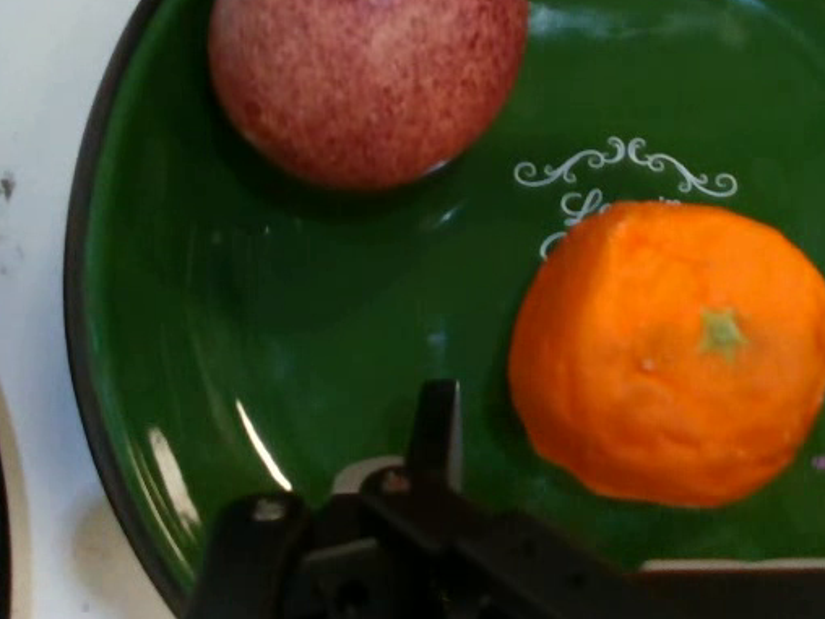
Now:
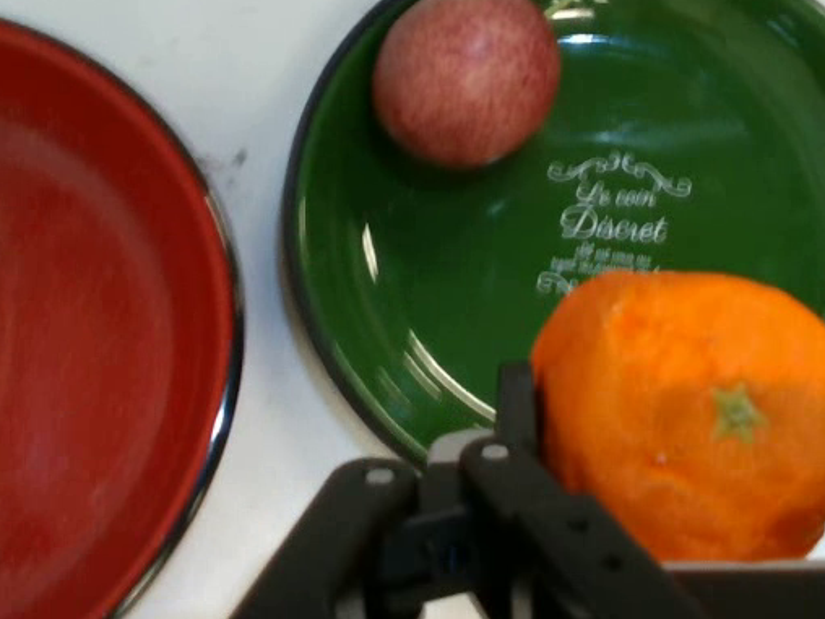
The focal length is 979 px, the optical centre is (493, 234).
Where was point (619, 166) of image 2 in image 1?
[625, 155]
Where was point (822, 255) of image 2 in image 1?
out of view
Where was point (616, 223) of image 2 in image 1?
hidden
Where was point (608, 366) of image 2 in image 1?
moved
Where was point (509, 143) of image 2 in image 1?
[452, 148]
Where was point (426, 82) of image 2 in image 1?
[298, 55]
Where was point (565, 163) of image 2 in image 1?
[542, 160]
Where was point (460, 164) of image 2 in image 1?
[372, 187]
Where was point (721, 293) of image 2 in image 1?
moved
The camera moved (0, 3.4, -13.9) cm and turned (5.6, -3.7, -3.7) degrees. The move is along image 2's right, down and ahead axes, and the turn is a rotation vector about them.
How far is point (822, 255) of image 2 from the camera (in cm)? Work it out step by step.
In image 1: out of view, so can't triangulate
Depth ≈ 36.4 cm
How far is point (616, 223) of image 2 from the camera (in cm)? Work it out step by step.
In image 1: hidden, so can't triangulate
Depth ≈ 36.6 cm
